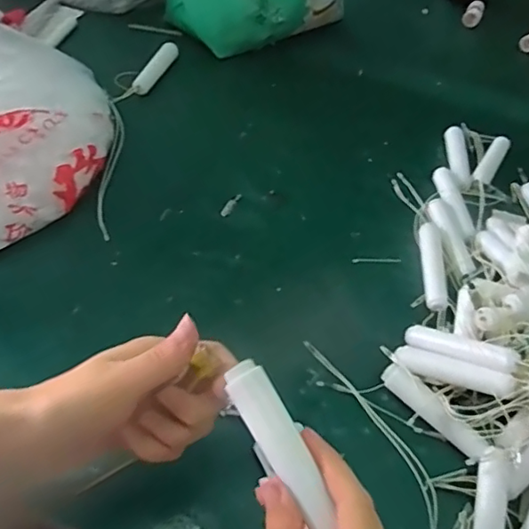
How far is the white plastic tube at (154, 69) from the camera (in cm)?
65.0
